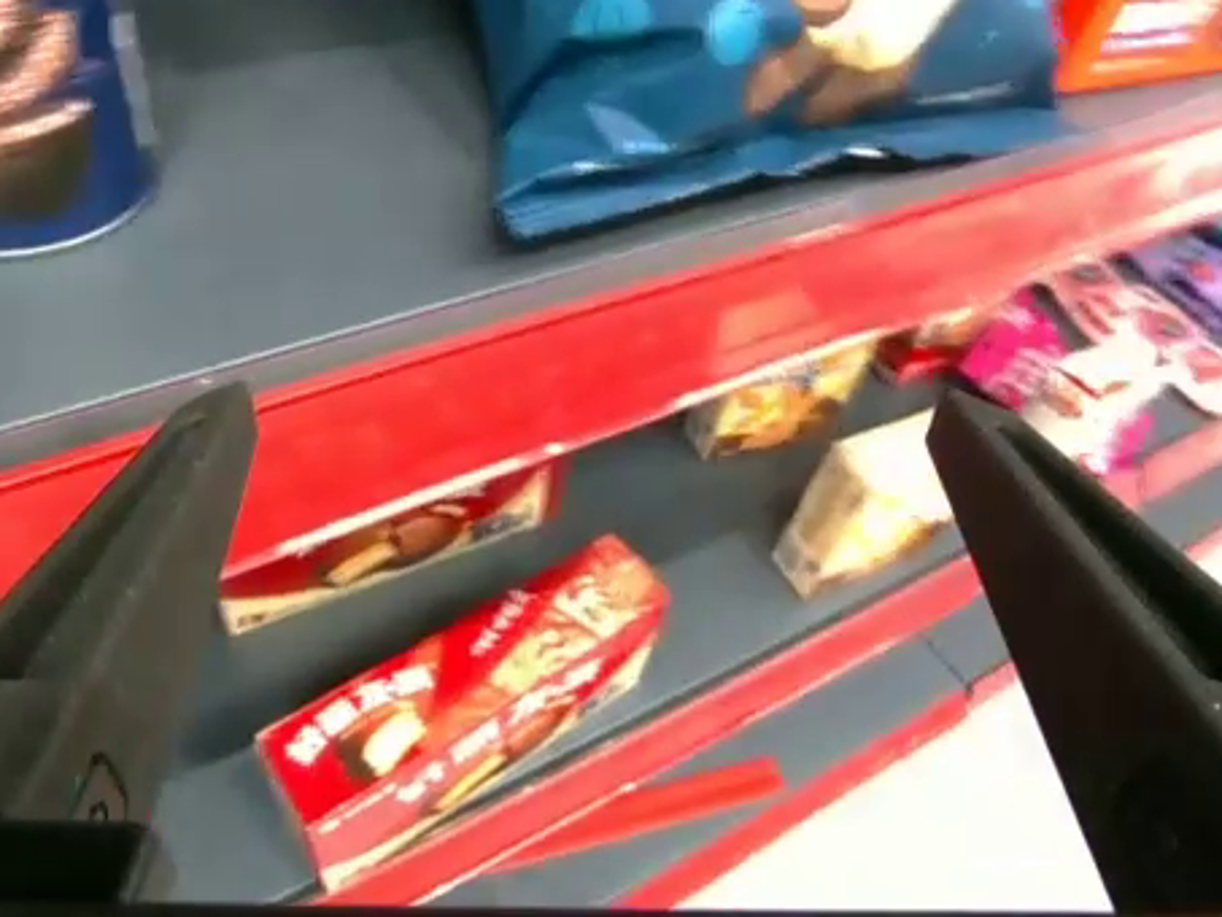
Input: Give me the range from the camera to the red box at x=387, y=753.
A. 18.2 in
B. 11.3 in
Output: A
